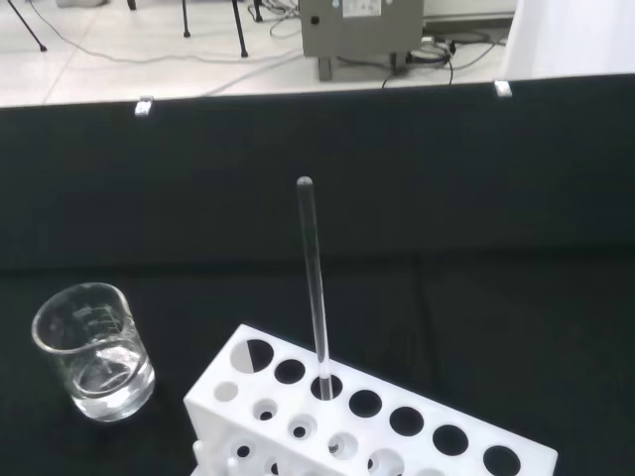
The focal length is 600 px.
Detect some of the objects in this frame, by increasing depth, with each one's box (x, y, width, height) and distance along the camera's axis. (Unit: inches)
1. glass stirring rod: [297, 177, 36, 224], 12.2 in
2. white test tube rack: [185, 325, 373, 151], 15.7 in
3. glass beaker: [32, 283, 123, 138], 19.7 in
4. silver metal clip: [135, 96, 19, 21], 33.8 in
5. gray metal box: [300, 0, 123, 58], 87.1 in

